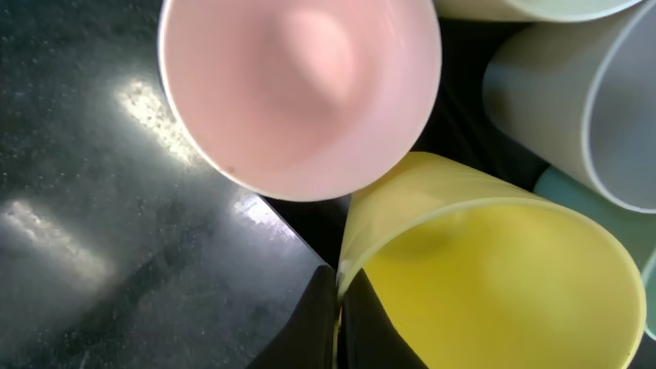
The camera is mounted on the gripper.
> What depth does the camera see the spot at pixel (503, 59) at? I need it in cm. No need to be exact.
Seen from the camera, the spot at pixel (503, 59) lies at a depth of 16 cm.
> distance from the spot at pixel (198, 32) to the spot at pixel (567, 59)? I need it in cm. No need to be exact.
The distance from the spot at pixel (198, 32) to the spot at pixel (567, 59) is 12 cm.
> Please report the distance between the lens and the spot at pixel (619, 115). I need it in cm. No need to be exact.
The spot at pixel (619, 115) appears at a camera distance of 14 cm.
